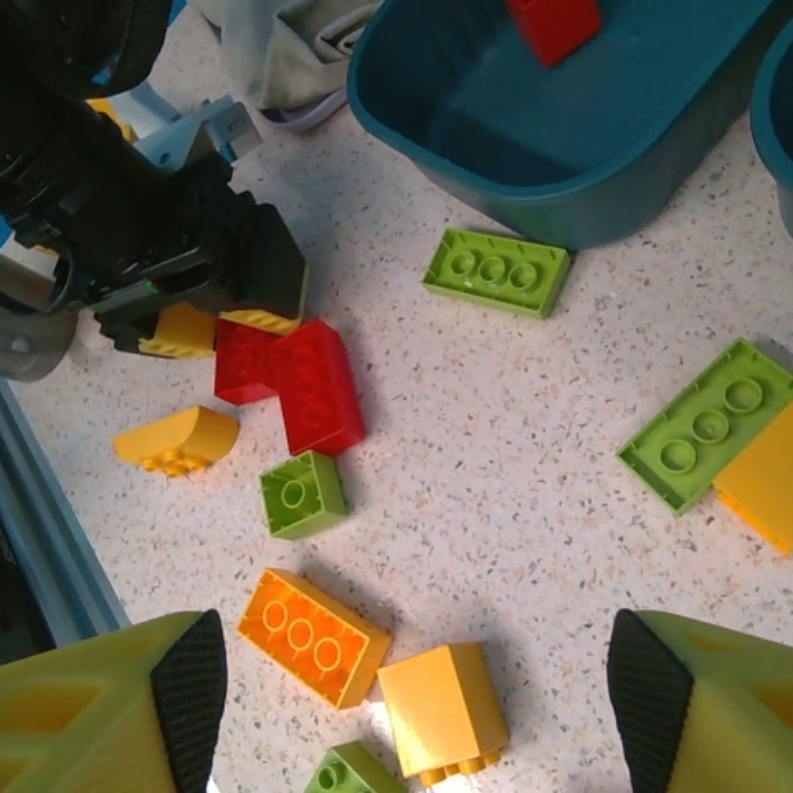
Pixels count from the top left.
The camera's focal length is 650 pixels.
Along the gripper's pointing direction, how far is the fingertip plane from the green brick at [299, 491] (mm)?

188 mm

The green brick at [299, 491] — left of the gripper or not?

yes

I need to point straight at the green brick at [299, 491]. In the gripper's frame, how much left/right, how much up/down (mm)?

left by 53 mm / down by 101 mm

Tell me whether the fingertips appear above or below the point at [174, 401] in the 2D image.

below

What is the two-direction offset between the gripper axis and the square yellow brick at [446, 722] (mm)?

right by 12 mm / down by 130 mm

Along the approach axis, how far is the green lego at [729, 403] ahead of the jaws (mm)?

145 mm

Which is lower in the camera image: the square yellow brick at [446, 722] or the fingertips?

the square yellow brick at [446, 722]

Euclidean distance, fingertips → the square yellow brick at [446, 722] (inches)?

6.1 in

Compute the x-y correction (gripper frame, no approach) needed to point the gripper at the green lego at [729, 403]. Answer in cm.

right by 11.7 cm / down by 3.3 cm

